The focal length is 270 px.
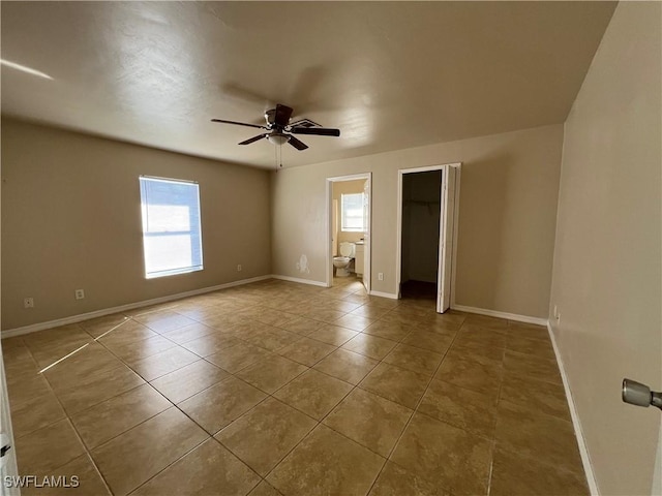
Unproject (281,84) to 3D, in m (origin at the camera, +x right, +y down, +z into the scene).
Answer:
(-0.40, -1.34, 2.18)

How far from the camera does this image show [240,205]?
545 cm

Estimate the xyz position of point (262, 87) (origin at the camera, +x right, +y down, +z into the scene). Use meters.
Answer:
(-0.58, -1.35, 2.24)

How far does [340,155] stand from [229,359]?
351cm

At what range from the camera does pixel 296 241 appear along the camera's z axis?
5707 mm

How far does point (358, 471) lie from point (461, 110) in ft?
10.2

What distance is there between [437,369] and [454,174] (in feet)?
8.21

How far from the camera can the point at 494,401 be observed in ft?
6.33

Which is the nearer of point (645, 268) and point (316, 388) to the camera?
point (645, 268)

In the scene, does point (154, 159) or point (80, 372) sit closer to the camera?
point (80, 372)

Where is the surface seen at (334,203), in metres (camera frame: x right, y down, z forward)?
(0.09, -1.18, 6.97)

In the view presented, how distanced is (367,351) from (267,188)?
14.6 feet

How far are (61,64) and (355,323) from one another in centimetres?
351

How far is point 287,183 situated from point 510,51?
4.48 m

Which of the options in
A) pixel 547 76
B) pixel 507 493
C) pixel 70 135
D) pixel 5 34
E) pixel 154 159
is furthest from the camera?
pixel 154 159

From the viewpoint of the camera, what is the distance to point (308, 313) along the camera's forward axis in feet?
12.4

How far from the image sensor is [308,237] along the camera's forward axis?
549 centimetres

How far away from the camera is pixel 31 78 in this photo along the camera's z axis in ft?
6.84

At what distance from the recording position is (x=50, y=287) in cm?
326

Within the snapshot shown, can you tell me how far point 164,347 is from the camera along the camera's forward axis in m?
2.76

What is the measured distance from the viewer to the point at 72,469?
55.8 inches

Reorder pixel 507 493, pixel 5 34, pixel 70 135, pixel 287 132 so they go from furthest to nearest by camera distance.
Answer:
1. pixel 70 135
2. pixel 287 132
3. pixel 5 34
4. pixel 507 493
